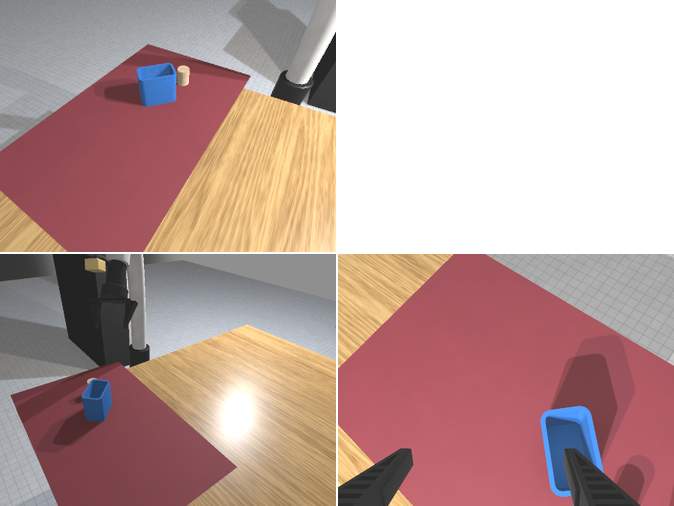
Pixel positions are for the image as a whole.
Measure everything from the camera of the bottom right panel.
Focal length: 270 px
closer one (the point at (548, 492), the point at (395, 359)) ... point at (548, 492)
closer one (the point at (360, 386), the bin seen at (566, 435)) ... bin seen at (566, 435)
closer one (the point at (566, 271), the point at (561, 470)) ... point at (561, 470)
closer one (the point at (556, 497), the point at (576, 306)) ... point at (556, 497)
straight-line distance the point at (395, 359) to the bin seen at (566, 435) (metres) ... 0.310
